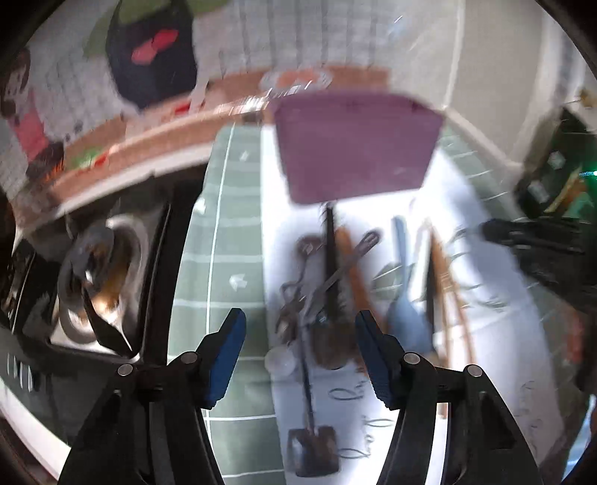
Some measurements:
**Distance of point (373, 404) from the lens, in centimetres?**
Around 13.8 centimetres.

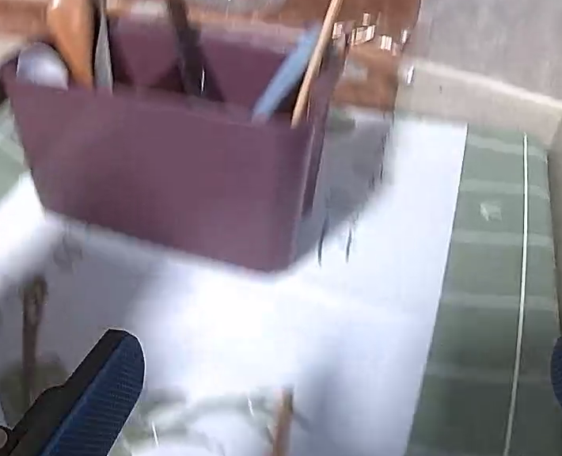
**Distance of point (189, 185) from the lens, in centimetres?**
Around 24.8 centimetres.

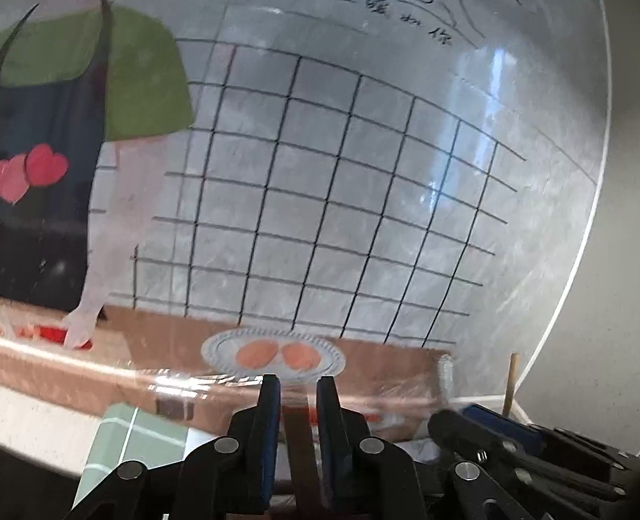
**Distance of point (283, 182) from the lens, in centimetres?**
Around 19.9 centimetres.

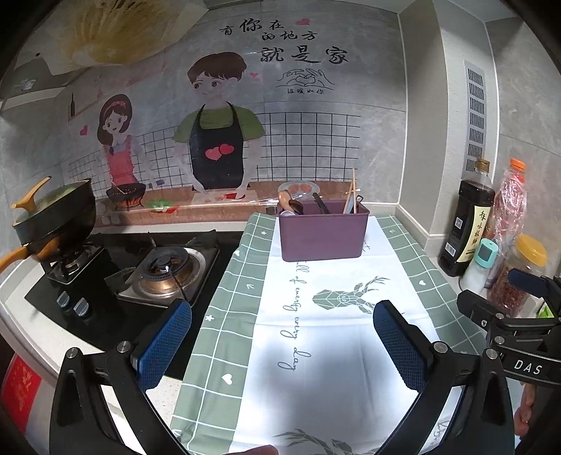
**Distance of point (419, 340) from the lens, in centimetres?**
Around 6.6 centimetres.

